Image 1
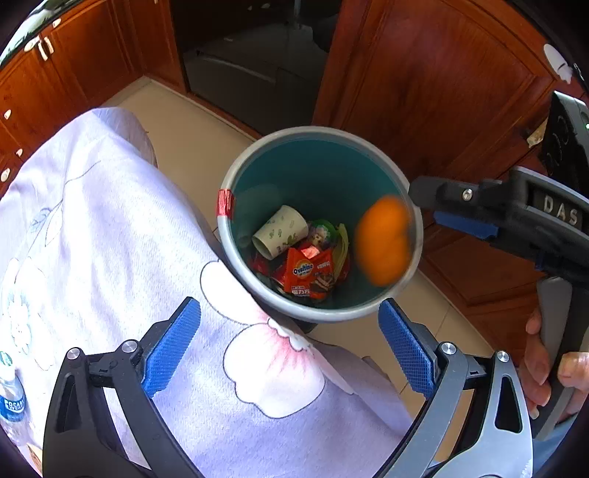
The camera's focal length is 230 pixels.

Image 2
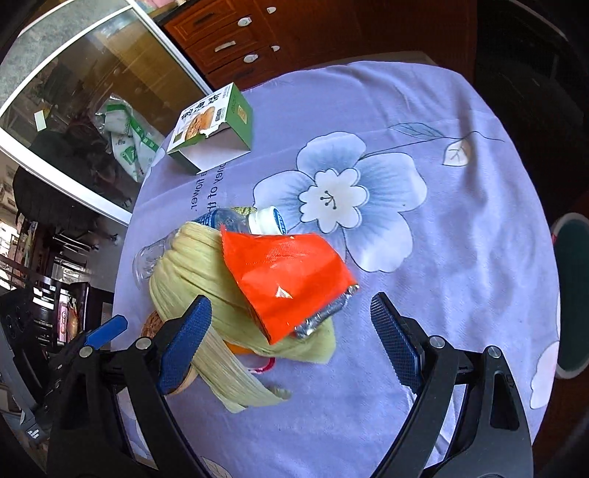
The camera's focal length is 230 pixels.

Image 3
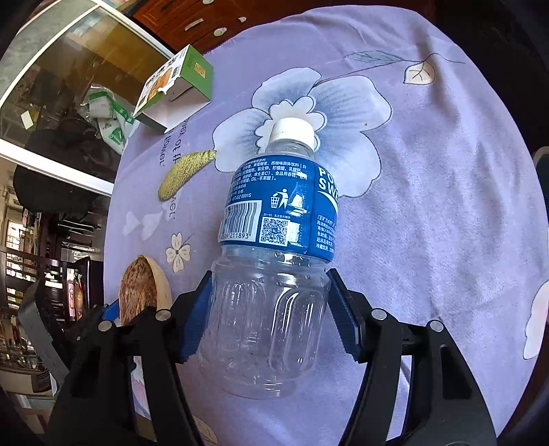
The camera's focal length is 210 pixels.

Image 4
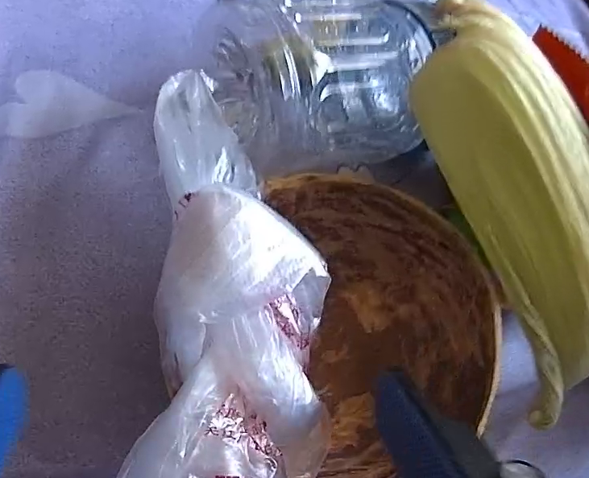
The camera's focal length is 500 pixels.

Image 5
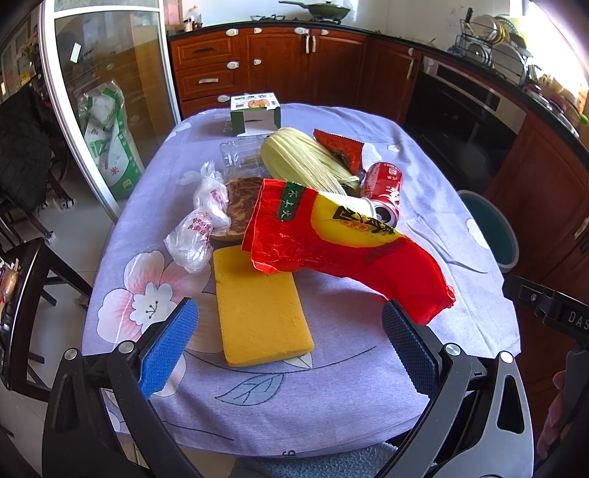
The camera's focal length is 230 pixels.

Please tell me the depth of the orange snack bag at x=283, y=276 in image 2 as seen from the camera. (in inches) 5.0 inches
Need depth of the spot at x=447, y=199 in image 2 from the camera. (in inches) 6.4 inches
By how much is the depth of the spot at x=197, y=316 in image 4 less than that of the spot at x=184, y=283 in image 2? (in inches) 1.2 inches
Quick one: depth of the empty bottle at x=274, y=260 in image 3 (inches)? 3.6 inches
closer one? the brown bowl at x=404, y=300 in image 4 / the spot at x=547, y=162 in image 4 the spot at x=547, y=162 in image 4
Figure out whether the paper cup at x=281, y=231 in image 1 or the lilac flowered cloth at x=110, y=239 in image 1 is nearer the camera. the lilac flowered cloth
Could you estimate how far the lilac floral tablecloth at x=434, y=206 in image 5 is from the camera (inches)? 12.2 inches
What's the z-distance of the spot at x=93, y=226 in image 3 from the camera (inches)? 58.0 inches
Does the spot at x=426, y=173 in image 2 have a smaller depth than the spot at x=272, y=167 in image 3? no
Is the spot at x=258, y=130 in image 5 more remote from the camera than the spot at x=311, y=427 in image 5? yes
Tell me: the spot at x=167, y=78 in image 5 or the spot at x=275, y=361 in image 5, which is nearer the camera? the spot at x=275, y=361 in image 5
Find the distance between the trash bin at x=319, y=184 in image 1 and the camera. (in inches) 14.0 inches
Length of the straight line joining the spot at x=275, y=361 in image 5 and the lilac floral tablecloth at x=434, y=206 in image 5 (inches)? 12.8 inches
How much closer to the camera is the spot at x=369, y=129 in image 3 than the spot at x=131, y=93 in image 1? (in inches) 27.5 inches
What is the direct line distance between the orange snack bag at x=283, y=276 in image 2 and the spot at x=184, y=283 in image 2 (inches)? 2.7 inches
